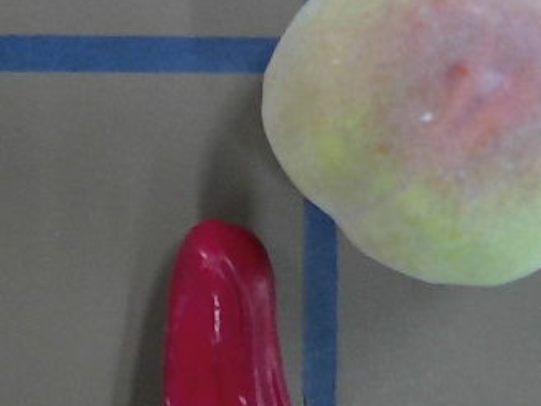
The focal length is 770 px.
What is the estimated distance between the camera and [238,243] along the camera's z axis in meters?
0.198

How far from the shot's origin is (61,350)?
0.207m

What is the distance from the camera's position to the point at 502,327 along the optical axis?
0.232 m

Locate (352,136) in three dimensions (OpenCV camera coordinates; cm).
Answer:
(1.7, -1.4, 15.9)

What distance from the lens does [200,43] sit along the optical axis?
20.8 cm

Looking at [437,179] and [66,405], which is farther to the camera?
[66,405]

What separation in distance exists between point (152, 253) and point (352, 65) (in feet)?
0.272

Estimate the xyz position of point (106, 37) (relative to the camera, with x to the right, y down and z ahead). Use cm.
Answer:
(-4.4, -4.5, 20.3)

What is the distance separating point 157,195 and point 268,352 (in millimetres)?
51

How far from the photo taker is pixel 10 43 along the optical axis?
0.198 metres

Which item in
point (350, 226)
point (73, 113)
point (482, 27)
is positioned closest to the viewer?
point (482, 27)

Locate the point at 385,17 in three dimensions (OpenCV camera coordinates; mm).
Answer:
(23, -37, 156)

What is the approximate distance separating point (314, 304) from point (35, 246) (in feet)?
0.260

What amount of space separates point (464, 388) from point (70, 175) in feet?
0.419

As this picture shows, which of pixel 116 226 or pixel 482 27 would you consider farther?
pixel 116 226

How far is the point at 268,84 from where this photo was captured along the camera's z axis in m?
0.182

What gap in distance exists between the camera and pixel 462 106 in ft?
0.504

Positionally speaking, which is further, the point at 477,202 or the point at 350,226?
the point at 350,226

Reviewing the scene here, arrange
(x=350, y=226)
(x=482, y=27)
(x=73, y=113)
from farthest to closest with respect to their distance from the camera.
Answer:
(x=73, y=113) > (x=350, y=226) > (x=482, y=27)

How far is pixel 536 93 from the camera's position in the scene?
0.154 m

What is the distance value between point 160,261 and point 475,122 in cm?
9.5

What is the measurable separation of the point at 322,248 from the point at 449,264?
2.20 inches

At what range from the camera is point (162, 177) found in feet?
0.685
